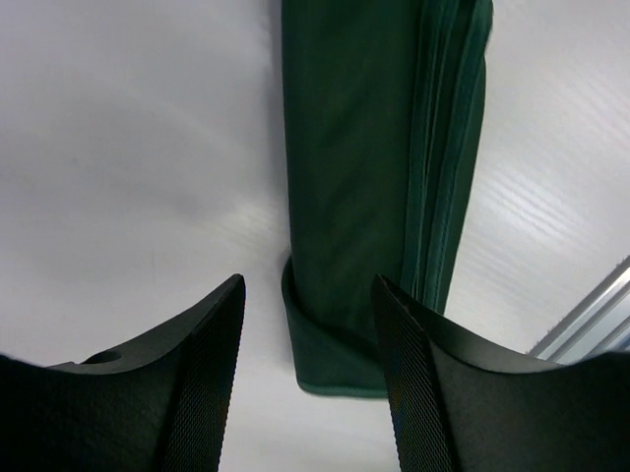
the spot at pixel column 535, row 22 z distance from camera (m): 0.16
more distant: the spot at pixel column 499, row 116 or the spot at pixel column 328, row 98: spot at pixel column 499, row 116
the spot at pixel column 526, row 70 depth from viewpoint (m): 0.17
the spot at pixel column 560, row 347 range from camera (m): 0.28
